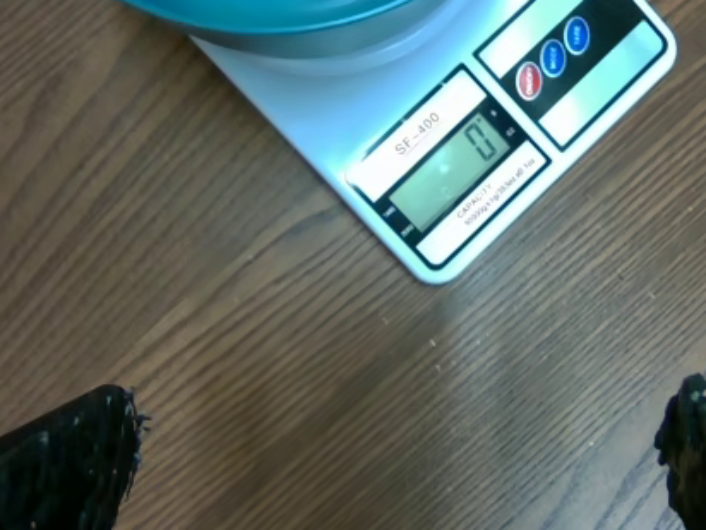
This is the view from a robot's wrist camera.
Relative to the jaws, the side-to-side position of the scale seen at (442, 120) is 14 mm right.
The gripper's remaining advance to be level with the scale seen at (442, 120) is 152 mm.
In the gripper's own frame, the scale seen at (442, 120)'s up/down displacement from the approach line is 10 mm up.
